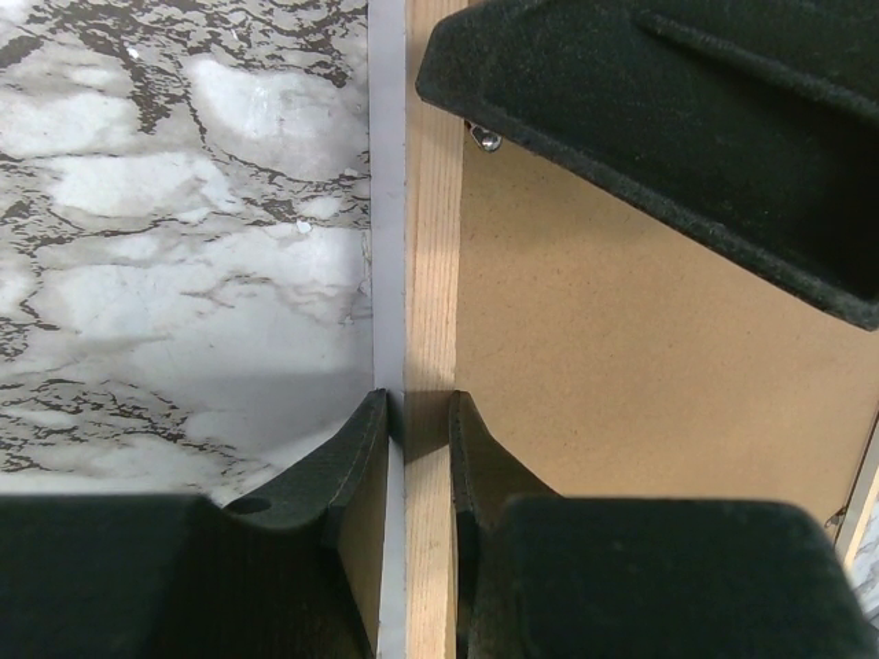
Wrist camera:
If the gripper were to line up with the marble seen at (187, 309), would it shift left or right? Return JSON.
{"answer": "left"}
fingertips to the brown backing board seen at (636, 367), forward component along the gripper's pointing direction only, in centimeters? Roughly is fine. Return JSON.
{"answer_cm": 3}
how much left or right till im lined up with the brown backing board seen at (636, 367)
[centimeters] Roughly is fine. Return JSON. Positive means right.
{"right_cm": 8}
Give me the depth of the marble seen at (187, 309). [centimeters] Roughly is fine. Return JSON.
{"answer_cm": 12}
